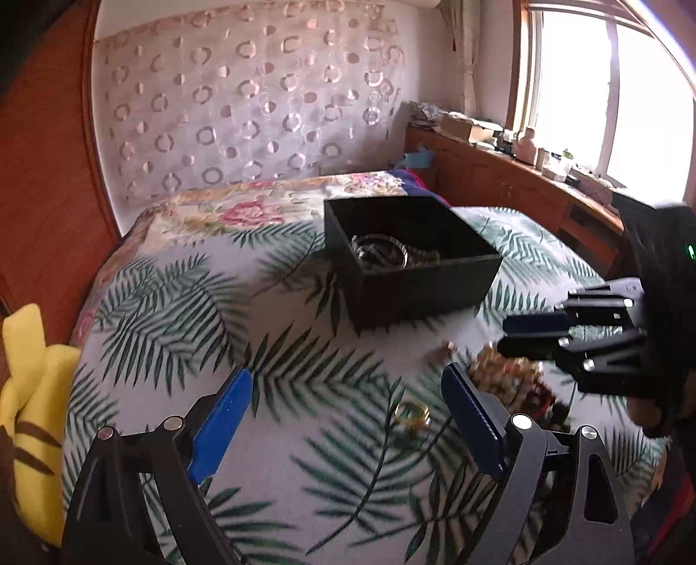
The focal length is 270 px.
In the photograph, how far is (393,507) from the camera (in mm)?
112

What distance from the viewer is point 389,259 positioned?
269 millimetres

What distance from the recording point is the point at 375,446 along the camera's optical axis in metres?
0.140

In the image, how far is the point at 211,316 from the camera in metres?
0.211

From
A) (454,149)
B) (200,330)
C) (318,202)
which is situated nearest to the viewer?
(200,330)

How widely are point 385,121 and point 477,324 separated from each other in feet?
7.080

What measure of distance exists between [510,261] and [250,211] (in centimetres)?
99.5

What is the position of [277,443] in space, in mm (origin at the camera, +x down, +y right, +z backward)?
(88, -42, -138)

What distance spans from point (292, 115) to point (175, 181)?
0.996m

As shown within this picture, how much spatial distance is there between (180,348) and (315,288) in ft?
0.429

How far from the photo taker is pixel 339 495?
0.385ft

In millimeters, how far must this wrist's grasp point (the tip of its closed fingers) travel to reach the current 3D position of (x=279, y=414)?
62

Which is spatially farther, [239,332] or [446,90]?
[446,90]

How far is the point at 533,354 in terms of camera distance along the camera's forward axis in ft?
0.462

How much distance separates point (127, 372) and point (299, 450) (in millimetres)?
157

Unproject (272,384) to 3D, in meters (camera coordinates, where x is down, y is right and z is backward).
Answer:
(0.060, -0.051, -0.169)

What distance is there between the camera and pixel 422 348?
196 mm

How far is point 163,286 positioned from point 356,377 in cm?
22.3

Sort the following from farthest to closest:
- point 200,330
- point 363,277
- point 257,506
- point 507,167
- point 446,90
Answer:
point 446,90 → point 507,167 → point 200,330 → point 363,277 → point 257,506

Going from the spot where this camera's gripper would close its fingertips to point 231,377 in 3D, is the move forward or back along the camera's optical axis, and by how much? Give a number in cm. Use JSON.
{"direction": "back", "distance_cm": 3.1}

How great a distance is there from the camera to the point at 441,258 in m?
0.277

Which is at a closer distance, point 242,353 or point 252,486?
point 252,486

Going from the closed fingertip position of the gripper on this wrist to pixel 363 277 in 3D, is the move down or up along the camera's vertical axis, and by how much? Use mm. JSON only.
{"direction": "up", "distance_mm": 46}

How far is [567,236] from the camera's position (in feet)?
3.175

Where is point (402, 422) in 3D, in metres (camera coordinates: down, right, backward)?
(0.079, 0.035, -0.153)

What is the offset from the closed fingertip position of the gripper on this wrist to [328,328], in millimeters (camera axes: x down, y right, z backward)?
(-10, -15, -78)

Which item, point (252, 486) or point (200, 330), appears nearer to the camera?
point (252, 486)
